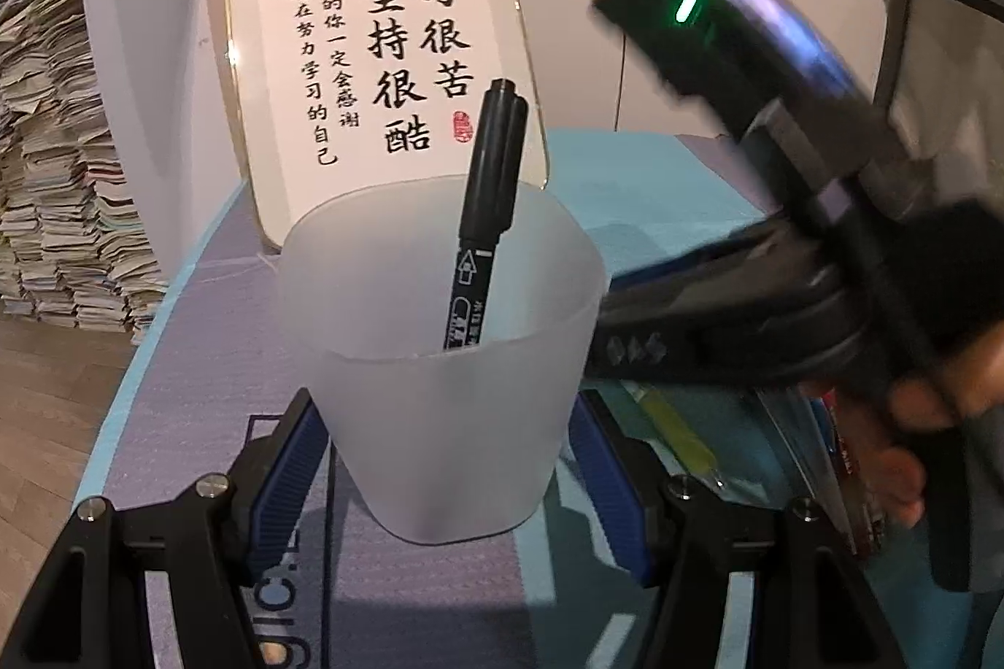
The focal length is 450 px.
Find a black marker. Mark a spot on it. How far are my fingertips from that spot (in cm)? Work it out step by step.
Where the fingertips would meet: at (453, 399), depth ~ 13.1 cm
Black marker: at (485, 214), depth ~ 10.5 cm
Ahead = object depth - fingertip depth = 10.5 - 13.1 = -2.6 cm
Right of the fingertips ~ 0.8 cm
Down from the fingertips ~ -5.1 cm
Straight-line distance = sqrt(ahead**2 + right**2 + down**2) = sqrt((-2.6)**2 + 0.8**2 + (-5.1)**2) = 5.8 cm
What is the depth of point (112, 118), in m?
0.51
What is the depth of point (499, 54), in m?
0.27
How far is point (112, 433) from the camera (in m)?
0.15
